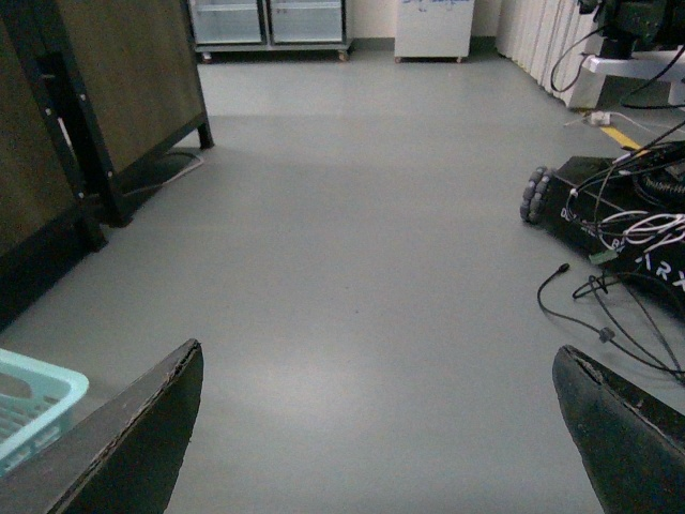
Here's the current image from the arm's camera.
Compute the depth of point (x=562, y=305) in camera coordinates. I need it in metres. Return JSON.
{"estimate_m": 0.884}
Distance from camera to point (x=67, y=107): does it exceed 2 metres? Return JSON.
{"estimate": false}
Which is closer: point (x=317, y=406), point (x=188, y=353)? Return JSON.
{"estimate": "point (x=188, y=353)"}
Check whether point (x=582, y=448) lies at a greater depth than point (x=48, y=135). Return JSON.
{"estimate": false}
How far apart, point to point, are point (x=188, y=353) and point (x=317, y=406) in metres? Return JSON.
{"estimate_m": 0.648}
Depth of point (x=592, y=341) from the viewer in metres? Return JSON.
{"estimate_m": 0.792}
